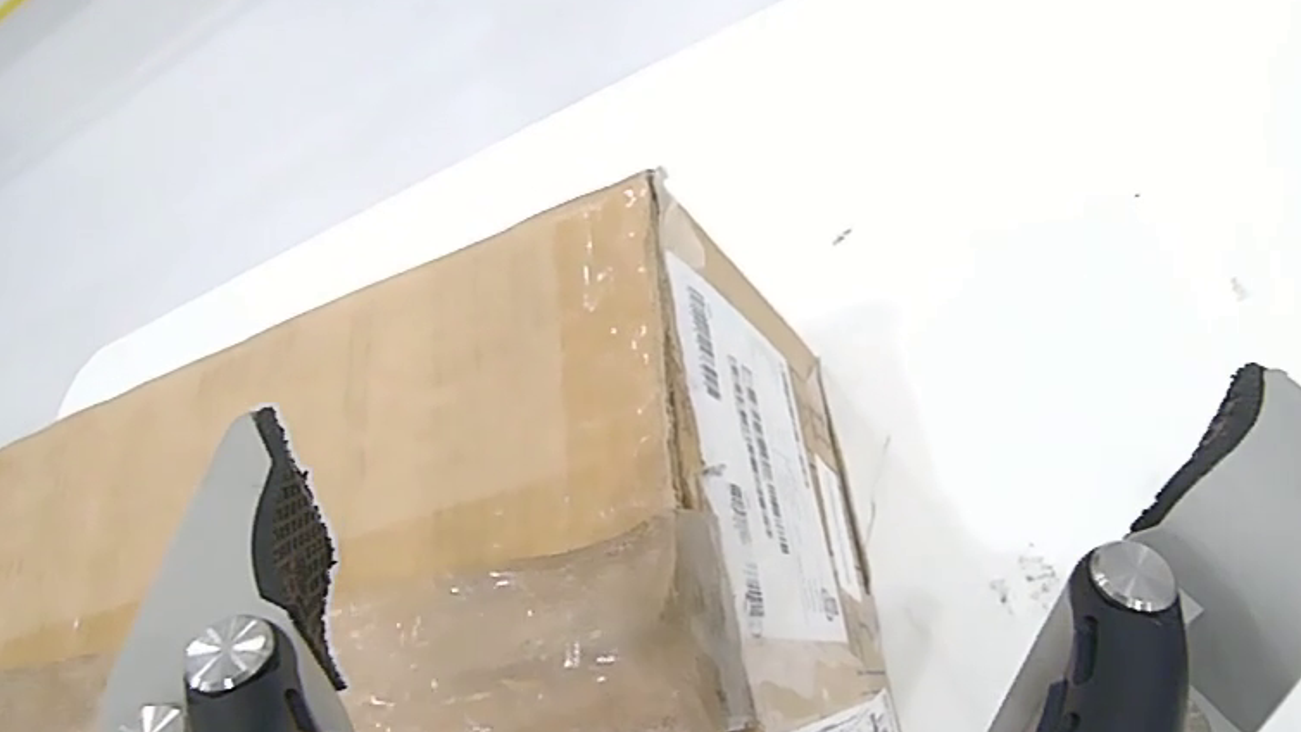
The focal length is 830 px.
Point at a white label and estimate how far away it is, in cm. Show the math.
Pixel: (739, 377)
Endpoints: (717, 290), (794, 639)
Size in the image = √((794 − 717)² + (639 − 290)²) = 357 px
Physical size ≈ 10.0 cm
Distance = focal length × physical size ÷ size in the image = 830 × 10.0 ÷ 357 = 23.2 cm
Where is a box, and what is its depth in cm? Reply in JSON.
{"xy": [601, 610], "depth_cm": 18.0}
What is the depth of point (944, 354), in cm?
34.3
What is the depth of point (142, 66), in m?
2.087
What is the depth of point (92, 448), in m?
0.286
